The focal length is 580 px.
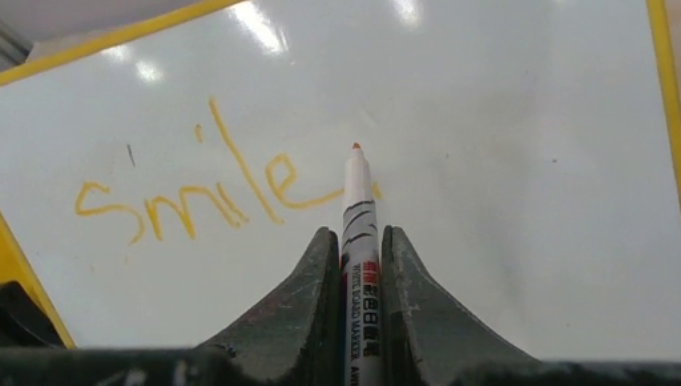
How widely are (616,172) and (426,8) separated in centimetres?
10.3

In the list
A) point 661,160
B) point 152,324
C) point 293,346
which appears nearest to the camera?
point 293,346

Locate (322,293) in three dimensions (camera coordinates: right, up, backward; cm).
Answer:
(-0.3, -1.7, -9.8)

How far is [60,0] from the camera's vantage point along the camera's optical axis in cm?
76.5

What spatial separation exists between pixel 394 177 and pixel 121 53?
13.9cm

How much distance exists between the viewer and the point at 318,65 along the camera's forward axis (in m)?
0.247

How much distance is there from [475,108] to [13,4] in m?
0.775

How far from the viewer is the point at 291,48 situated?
0.810ft

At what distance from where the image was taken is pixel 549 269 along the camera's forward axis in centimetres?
25.5

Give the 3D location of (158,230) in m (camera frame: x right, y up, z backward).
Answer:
(-0.094, -0.019, -0.309)

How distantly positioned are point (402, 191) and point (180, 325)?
156mm

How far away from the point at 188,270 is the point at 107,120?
8.8 centimetres

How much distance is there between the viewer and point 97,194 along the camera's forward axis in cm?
31.0

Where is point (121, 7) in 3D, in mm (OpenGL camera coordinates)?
(-284, 243, -757)

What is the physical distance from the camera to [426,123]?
0.800ft

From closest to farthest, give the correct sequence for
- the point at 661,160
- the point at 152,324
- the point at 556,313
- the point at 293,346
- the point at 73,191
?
the point at 293,346
the point at 661,160
the point at 556,313
the point at 73,191
the point at 152,324

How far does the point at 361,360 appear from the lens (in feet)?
0.321

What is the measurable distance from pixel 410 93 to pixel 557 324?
12.9cm

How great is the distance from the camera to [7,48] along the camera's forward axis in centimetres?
84.2

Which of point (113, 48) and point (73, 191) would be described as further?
point (73, 191)

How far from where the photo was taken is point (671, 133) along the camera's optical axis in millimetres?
217

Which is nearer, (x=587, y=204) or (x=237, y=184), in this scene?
(x=587, y=204)

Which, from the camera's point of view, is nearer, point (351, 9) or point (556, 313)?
point (351, 9)
